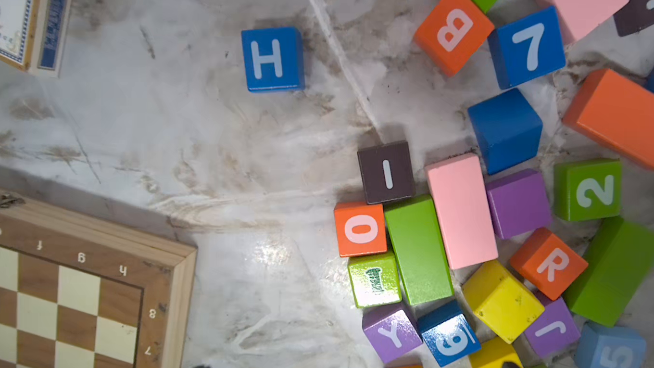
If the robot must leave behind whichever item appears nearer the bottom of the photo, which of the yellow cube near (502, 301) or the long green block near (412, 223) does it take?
the long green block
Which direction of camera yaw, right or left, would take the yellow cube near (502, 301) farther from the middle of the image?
left
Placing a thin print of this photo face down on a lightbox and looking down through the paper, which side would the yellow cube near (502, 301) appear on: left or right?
left
